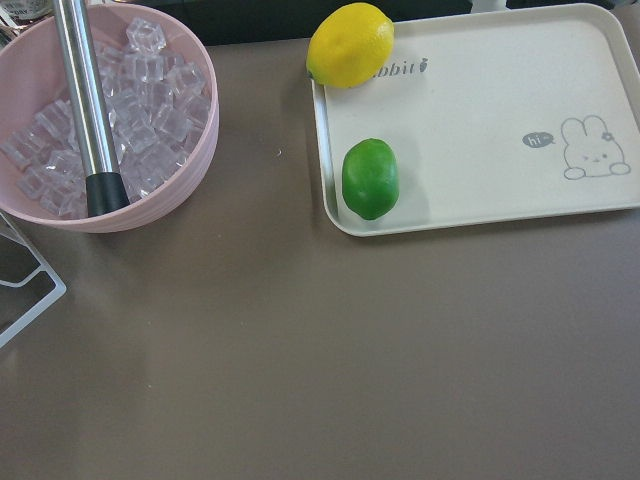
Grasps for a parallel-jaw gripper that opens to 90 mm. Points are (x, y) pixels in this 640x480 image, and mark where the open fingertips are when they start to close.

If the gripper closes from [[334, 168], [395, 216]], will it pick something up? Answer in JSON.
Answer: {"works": true}

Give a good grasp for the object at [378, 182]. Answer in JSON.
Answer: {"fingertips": [[330, 186], [408, 184]]}

